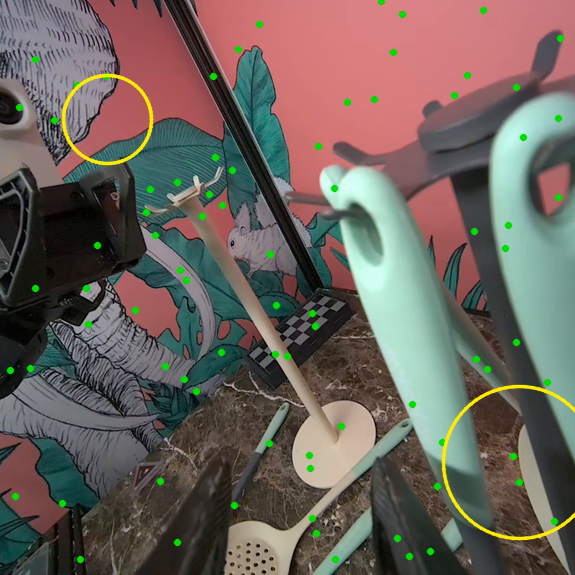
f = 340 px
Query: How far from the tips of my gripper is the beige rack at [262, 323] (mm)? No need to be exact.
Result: 343
